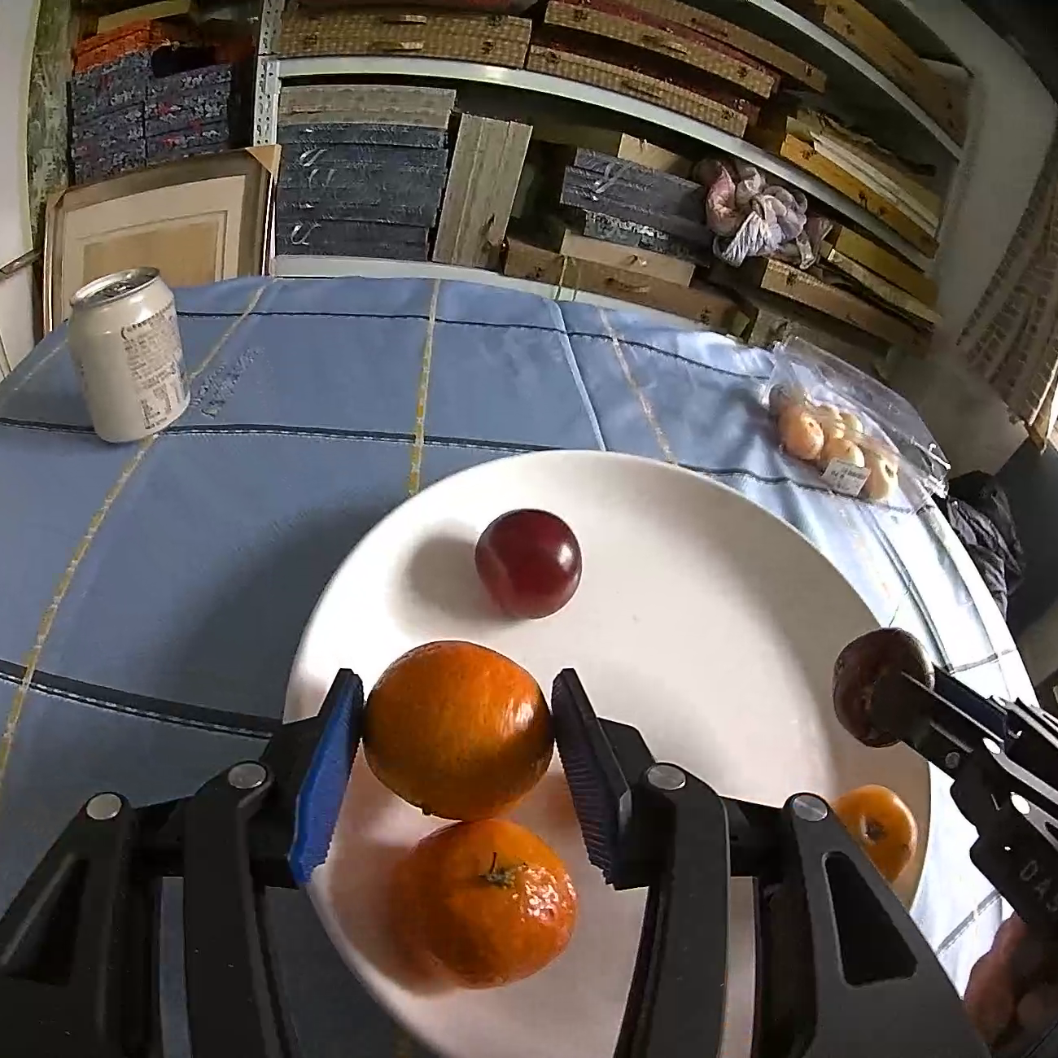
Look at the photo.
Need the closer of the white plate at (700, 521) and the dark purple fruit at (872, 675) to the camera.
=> the dark purple fruit
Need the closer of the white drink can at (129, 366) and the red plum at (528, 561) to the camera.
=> the red plum
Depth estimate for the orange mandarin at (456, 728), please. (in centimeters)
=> 10.3 cm
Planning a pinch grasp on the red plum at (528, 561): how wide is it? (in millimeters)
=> 38 mm
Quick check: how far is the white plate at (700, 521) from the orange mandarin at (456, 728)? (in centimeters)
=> 17.8 cm
